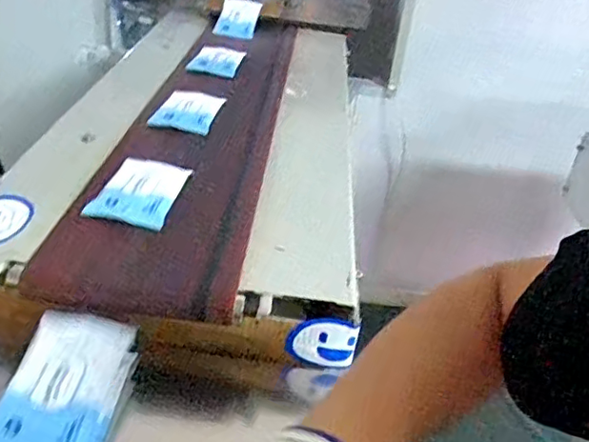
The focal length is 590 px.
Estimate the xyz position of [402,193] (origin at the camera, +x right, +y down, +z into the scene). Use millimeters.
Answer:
(353, -89, 1930)

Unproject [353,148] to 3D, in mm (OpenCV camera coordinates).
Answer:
(182, -226, 1833)

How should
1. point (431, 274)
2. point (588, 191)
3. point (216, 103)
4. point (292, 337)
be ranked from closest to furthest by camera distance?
point (292, 337), point (216, 103), point (588, 191), point (431, 274)

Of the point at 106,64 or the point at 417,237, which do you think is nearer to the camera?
the point at 106,64

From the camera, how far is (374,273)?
6.844 ft

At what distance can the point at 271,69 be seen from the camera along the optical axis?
4.797 feet

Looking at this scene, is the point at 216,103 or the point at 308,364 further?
the point at 216,103

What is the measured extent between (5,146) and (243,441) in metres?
1.849

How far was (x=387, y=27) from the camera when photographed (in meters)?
2.089

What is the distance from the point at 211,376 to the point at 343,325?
160 millimetres

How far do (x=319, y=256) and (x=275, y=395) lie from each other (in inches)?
6.22

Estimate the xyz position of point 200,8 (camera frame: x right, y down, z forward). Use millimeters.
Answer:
(-262, -595, 1650)

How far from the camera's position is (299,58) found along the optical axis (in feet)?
5.718

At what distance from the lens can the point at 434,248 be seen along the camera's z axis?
6.638ft

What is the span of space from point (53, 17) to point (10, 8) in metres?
0.144

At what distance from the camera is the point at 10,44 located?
1.899 meters

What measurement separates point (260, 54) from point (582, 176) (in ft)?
2.699

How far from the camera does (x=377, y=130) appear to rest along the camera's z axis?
5.869 ft

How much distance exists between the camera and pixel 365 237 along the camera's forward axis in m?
1.978

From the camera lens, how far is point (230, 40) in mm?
1468

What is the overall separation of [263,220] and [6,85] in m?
1.722

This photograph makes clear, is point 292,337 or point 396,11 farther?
point 396,11

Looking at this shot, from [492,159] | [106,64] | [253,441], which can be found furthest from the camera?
[492,159]
